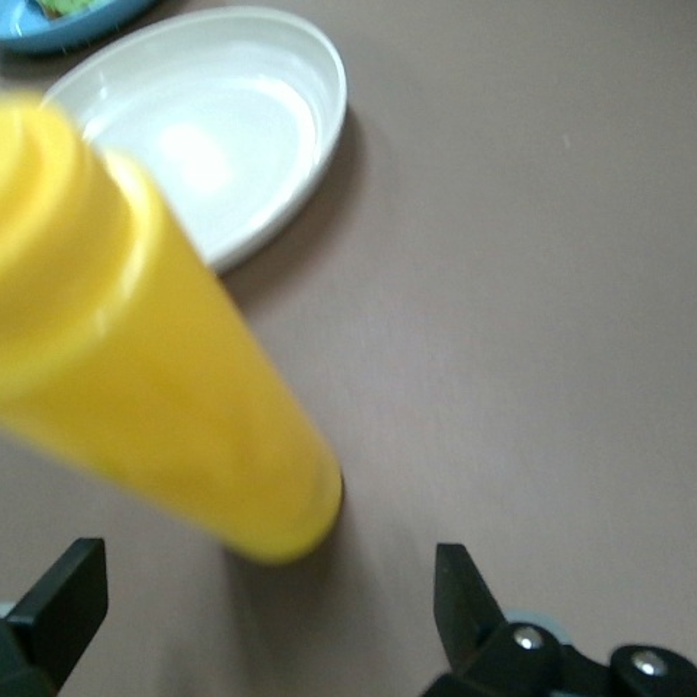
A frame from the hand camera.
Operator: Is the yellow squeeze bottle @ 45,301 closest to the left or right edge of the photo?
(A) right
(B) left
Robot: (B)
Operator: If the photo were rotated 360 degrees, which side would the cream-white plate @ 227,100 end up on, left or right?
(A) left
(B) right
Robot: (A)
